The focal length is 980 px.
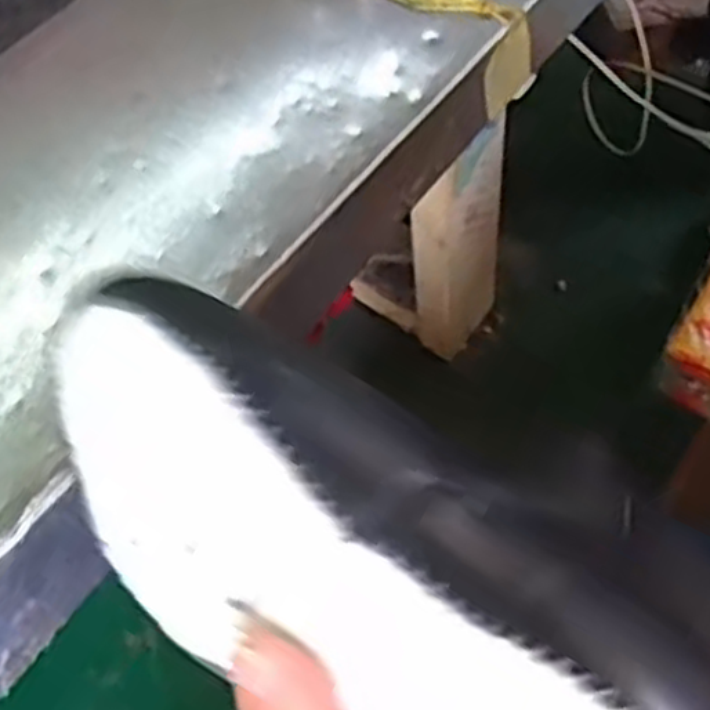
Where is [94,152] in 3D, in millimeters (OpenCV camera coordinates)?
(-132, -102, 488)

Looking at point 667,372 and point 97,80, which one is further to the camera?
point 667,372

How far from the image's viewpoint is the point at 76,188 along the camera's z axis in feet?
1.575

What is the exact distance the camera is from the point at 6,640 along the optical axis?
0.408 m

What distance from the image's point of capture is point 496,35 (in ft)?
1.642

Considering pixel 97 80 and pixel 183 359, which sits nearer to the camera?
pixel 183 359

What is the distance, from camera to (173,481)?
1.002 ft

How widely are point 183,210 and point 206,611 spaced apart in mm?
222

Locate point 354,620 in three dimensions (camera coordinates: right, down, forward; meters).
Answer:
(0.000, 0.073, 0.288)

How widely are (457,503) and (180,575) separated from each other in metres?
0.086

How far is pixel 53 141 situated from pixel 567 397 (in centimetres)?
88.2

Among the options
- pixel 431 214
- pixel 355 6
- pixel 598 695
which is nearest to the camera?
pixel 598 695

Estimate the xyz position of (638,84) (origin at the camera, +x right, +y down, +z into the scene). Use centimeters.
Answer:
(28.9, -27.4, 97.1)

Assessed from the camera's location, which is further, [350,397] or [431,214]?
[431,214]

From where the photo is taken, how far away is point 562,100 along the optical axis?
1238 mm

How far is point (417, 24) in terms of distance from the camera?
1.691 feet

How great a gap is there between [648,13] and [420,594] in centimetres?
127.3

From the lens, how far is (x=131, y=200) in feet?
1.561

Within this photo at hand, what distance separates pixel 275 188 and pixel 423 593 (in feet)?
0.817

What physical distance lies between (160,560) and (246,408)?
0.057 m

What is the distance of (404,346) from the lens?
123.6 cm

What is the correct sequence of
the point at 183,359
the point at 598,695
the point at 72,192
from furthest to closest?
the point at 72,192 → the point at 183,359 → the point at 598,695

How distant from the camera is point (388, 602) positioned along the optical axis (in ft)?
0.931
